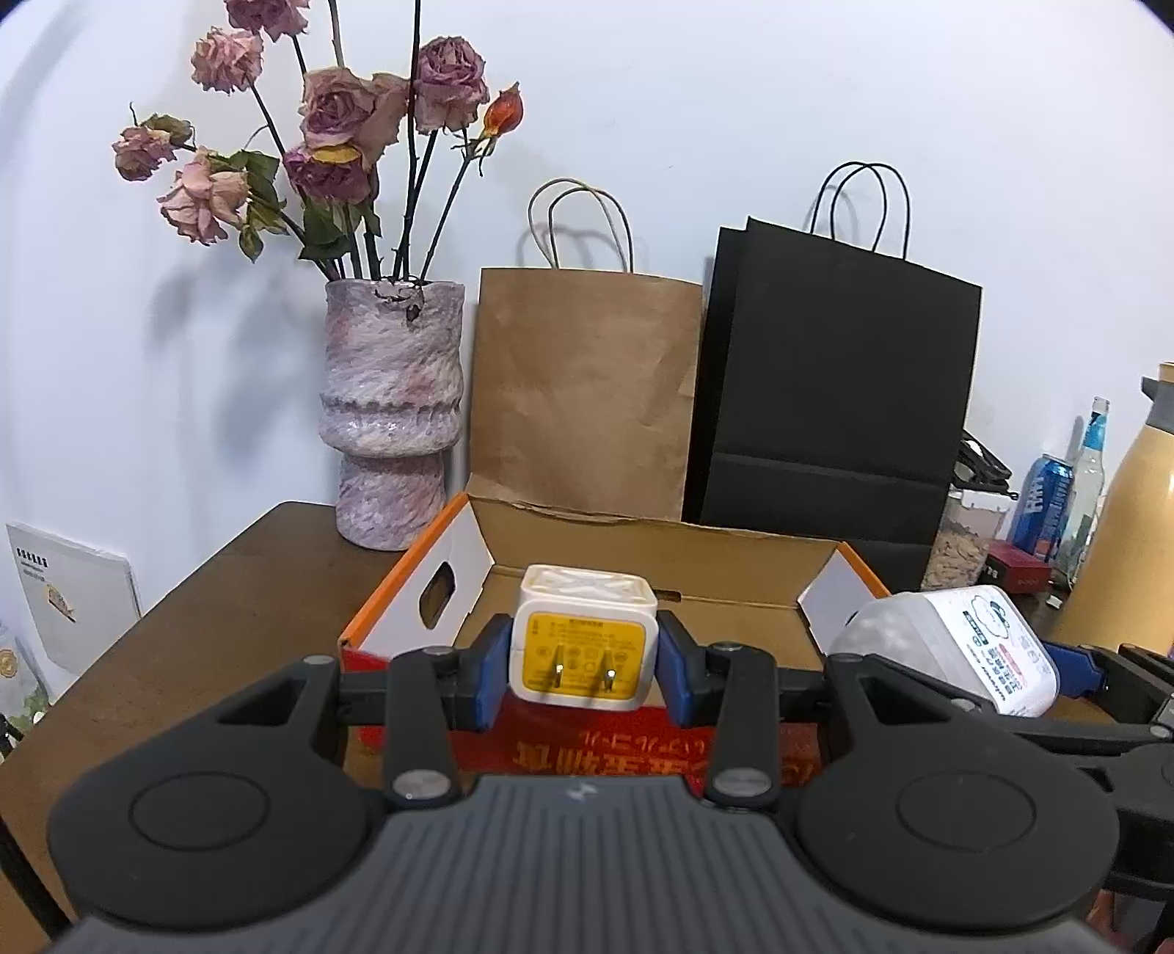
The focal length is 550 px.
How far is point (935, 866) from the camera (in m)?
0.04
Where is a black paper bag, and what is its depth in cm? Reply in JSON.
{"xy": [837, 356], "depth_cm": 42.6}
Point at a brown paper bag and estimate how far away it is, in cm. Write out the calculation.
Pixel: (585, 362)
Edge pixels: (474, 334), (696, 357)
Apparent size = √((696 - 474)² + (357 - 334)²) = 223 px
True size ≈ 20.7 cm
Depth = focal length × true size / apparent size = 550 × 20.7 / 223 = 51.1 cm
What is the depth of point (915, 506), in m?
0.46
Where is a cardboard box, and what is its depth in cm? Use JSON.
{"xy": [776, 594], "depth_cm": 45.9}
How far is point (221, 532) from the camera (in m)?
0.60
